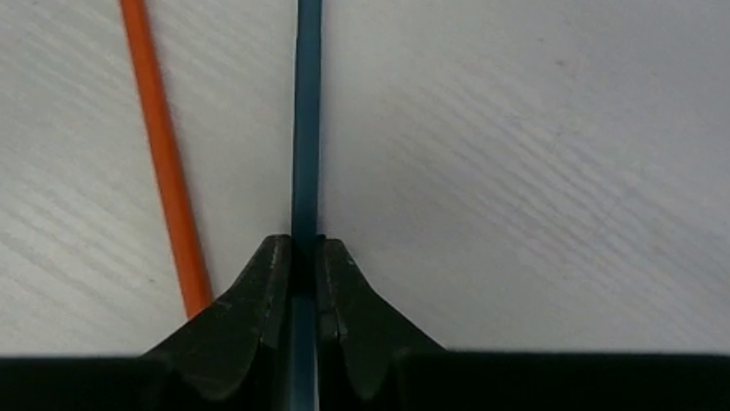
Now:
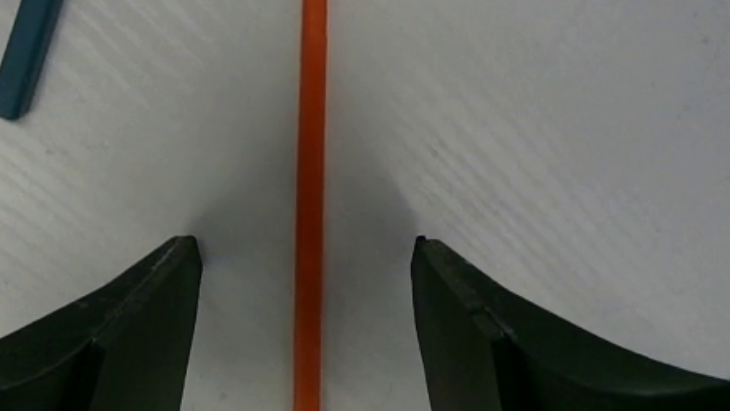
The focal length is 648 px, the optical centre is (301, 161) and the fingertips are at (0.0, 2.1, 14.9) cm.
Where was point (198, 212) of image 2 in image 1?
[97, 305]
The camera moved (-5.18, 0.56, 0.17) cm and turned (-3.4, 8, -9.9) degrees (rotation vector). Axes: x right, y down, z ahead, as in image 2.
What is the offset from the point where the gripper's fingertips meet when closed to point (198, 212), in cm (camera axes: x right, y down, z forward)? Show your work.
Match in image 1: (97, 305)
Lens distortion: small
Corrected for the turn = (97, 305) rotated by (3.4, -8, 9.9) degrees = (-25, 226)
Parallax in x = -25 − 198 = -223 px
Pixels from centre = -25 − 301 = -326 px
Depth = (focal length × move right − pixels from centre × move ahead) / parallax = (648 × (-5.18) − (-326) × 0.17) / (-223) = (-3356.64 − (-55.42)) / (-223) = -3301.22 / (-223) = 14.8 cm
Right of the camera = (x − centre x) × depth / focal length = (198 − 301) × 14.8 / 648 = -2.4 cm
Down from the camera = (y − centre y) × depth / focal length = (212 − 161) × 14.8 / 648 = 1.2 cm
From the fingertips = (right, down, depth) − fingertips = (-2.4, 1.2, 14.8) − (0.0, 2.1, 14.9) = (-2.4, -0.9, -0.1) cm
Between the fingers? maybe
